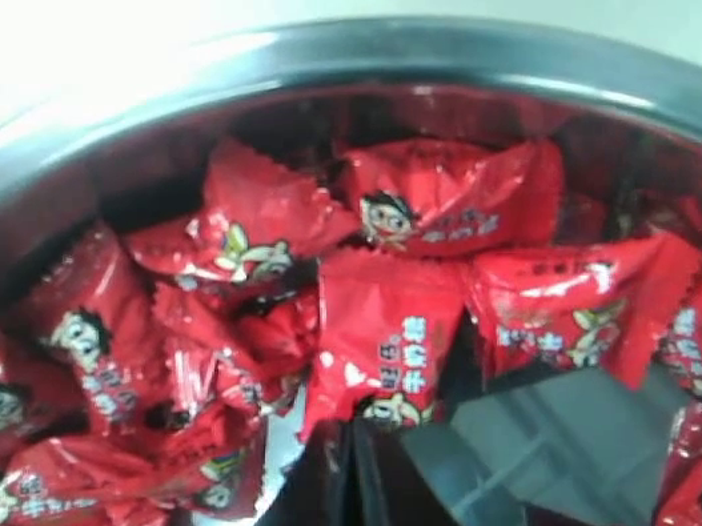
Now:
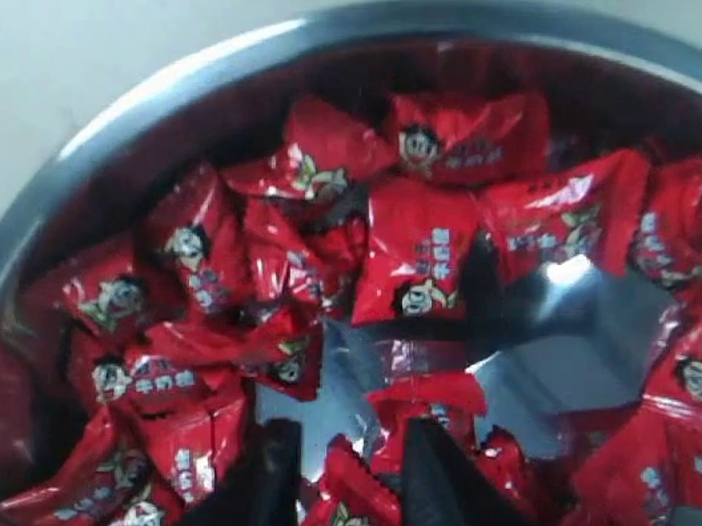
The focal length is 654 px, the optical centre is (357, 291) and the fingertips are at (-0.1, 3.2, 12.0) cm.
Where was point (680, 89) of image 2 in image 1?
out of view
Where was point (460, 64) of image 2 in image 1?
[446, 109]
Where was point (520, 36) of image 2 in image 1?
[527, 83]
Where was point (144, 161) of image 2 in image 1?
[21, 224]
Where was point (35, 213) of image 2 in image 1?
out of view
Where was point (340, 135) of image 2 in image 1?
[279, 199]
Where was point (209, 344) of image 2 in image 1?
[110, 467]
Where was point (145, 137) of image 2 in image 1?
[22, 195]
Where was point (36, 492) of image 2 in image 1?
out of view
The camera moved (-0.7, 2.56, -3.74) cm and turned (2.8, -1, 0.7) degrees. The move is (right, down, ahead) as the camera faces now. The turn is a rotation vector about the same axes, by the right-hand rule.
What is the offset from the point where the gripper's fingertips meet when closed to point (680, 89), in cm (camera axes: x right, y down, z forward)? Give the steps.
In image 1: out of view, so can't triangulate
Depth by eye ~ 12.7 cm
Right of the camera = (x - centre x) * depth / focal length = (680 - 357) * 12.7 / 654 = 6.3 cm
Down from the camera = (y - centre y) * depth / focal length = (89 - 291) * 12.7 / 654 = -3.9 cm
From the fingertips = (right, down, depth) - fingertips = (6.3, -3.9, 12.7) - (-0.1, 3.2, 12.0) = (6.4, -7.1, 0.7) cm
Would closing now pinch that exact spot? no
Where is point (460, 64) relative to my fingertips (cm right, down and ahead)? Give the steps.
In image 1: (446, 109)
Lens distortion: small
With the camera's turn undone = (446, 109) rotated by (-2.8, 1, -0.7) degrees = (454, 141)
Shift in y = 141 - 64 = 77 px
Pixels from centre = 141 - 291 = -150 px
Depth = (focal length * move down - pixels from centre * move ahead) / shift = (654 * 2.56 - (-150) * (-3.74)) / 77 = (1674.24 - 561) / 77 = 1113.24 / 77 = 14.5 cm
Right of the camera = (x - centre x) * depth / focal length = (460 - 357) * 14.5 / 654 = 2.3 cm
Down from the camera = (y - centre y) * depth / focal length = (64 - 291) * 14.5 / 654 = -5.0 cm
From the fingertips = (right, down, depth) - fingertips = (2.3, -5.0, 14.5) - (-0.1, 3.2, 12.0) = (2.4, -8.2, 2.5) cm
Would closing now pinch that exact spot? no
